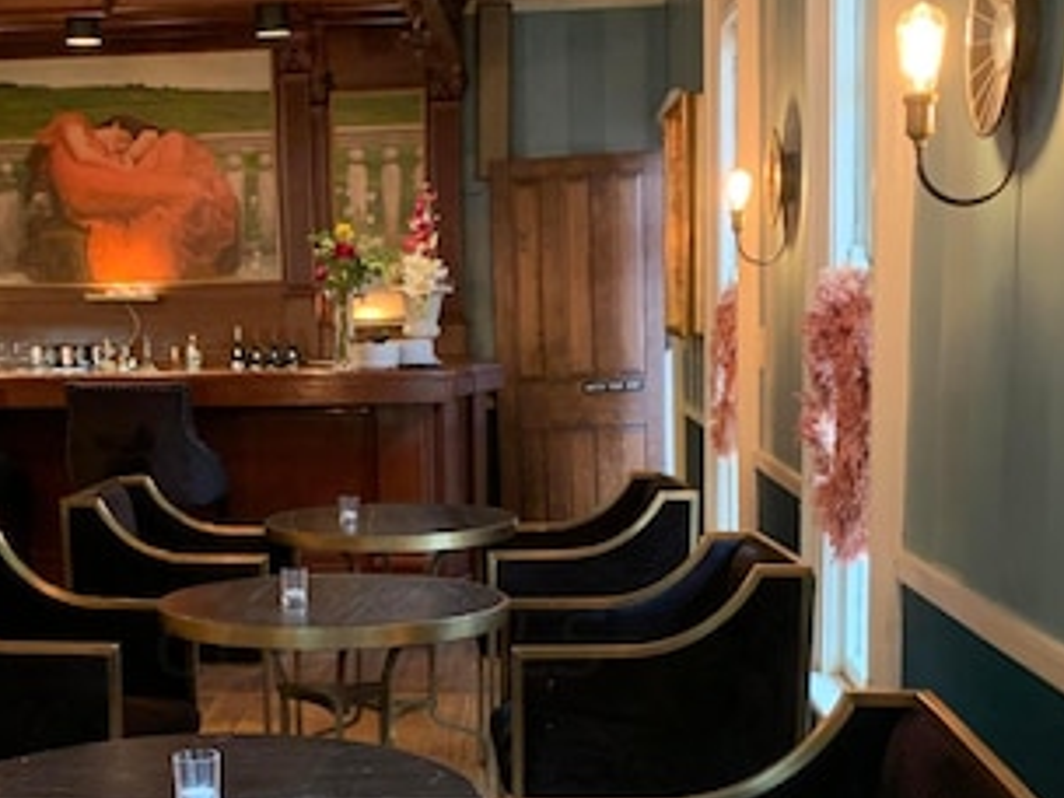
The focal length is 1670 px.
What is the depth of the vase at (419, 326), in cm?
728.1
